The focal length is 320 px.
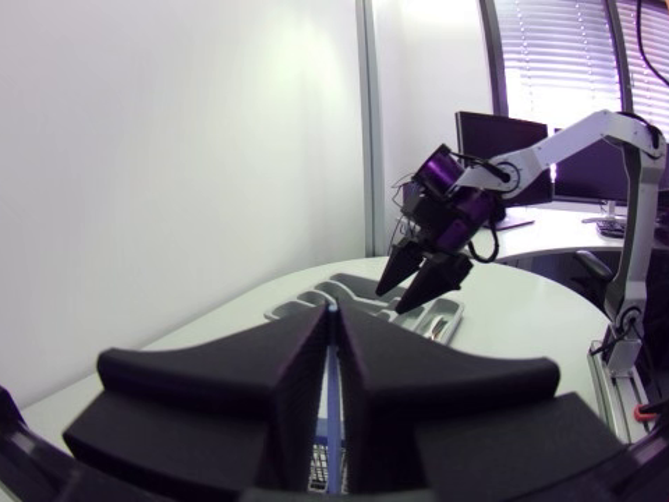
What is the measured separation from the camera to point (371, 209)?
3.652ft

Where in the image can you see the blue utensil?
[332,410]

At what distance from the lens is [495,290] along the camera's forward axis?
0.784 m

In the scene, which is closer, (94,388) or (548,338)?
(94,388)

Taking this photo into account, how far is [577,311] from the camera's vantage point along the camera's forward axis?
60.5 cm

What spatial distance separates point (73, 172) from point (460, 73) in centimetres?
235.6

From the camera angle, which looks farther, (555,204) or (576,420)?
(555,204)

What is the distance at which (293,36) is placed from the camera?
0.934m

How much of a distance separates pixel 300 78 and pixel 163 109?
57.1 cm

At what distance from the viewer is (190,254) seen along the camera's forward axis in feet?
2.402

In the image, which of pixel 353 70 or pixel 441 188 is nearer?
pixel 441 188

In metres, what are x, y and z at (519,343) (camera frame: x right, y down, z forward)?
(0.373, 0.195, 0.546)

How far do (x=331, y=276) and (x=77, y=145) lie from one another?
0.684 metres

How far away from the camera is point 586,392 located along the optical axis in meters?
0.367

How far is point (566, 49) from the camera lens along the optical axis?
5.238ft

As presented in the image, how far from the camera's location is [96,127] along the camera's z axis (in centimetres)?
46.6

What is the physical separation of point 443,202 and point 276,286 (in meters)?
0.629

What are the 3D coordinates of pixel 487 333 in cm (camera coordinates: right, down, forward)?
(32.2, 18.1, 60.2)
